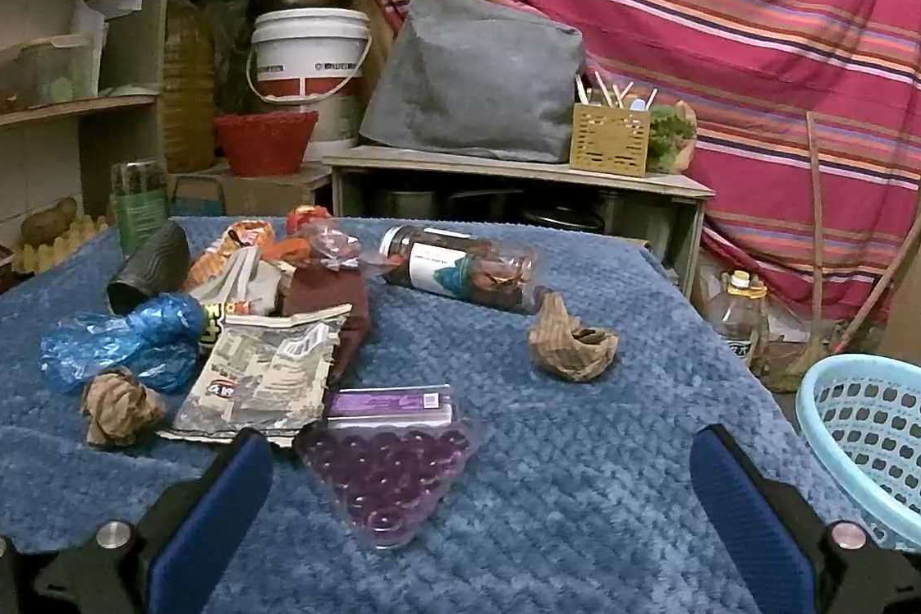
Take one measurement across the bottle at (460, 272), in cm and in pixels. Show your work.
Actual size ≈ 5.6 cm
Endpoints: (456, 298), (467, 235)
Size in pixels = sqrt((467 - 456)^2 + (298 - 235)^2) = 64 px
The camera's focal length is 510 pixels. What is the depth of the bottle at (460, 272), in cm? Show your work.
Distance from the camera = focal length * actual size / size in pixels = 510 * 5.6 / 64 = 44.6 cm
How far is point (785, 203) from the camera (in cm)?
129.9
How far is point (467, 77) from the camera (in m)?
0.981
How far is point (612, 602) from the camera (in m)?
0.164
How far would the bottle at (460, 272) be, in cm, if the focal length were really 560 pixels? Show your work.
Distance from the camera = focal length * actual size / size in pixels = 560 * 5.6 / 64 = 49.0 cm
